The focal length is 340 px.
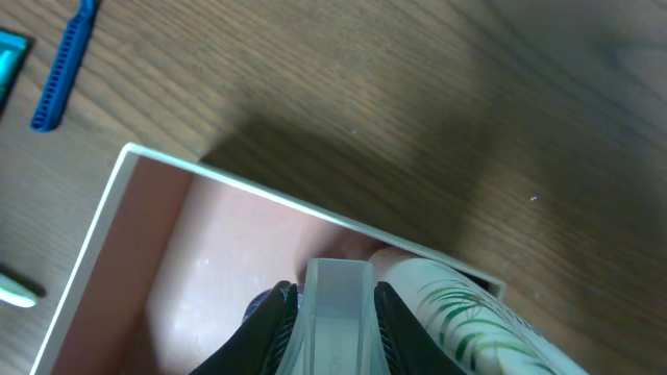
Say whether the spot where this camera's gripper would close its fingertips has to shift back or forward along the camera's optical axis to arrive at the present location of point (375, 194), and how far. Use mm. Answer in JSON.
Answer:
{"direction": "forward", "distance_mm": 155}

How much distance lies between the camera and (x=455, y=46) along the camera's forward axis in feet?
0.83

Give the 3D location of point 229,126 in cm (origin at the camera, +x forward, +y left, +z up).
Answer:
(24.9, 7.4, 4.4)

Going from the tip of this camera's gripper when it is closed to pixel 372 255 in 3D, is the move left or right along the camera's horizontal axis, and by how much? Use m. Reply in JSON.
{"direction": "right", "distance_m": 0.030}

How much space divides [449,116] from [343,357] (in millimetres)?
213

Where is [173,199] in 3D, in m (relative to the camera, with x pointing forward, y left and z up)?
(0.226, 0.105, -0.009)

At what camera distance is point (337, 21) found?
0.25 metres

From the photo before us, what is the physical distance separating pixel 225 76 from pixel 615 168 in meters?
0.30

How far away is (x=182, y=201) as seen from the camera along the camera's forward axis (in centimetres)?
24.3

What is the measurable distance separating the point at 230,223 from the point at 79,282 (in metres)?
0.10

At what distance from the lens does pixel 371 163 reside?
250mm

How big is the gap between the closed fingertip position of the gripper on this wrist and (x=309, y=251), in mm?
153

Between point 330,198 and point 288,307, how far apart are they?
0.564ft

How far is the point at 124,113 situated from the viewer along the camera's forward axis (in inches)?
9.75

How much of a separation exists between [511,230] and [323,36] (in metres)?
0.20

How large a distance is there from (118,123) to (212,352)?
18.1 centimetres

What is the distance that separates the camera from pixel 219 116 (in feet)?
0.82

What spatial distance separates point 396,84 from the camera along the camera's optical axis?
0.25 m

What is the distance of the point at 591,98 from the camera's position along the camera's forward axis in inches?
10.04

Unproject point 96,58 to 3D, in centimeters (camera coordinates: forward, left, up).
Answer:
(24.8, 17.4, 9.4)

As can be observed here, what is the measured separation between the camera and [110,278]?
0.18 meters

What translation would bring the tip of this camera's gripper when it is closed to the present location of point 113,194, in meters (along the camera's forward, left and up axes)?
(0.065, 0.103, 0.031)
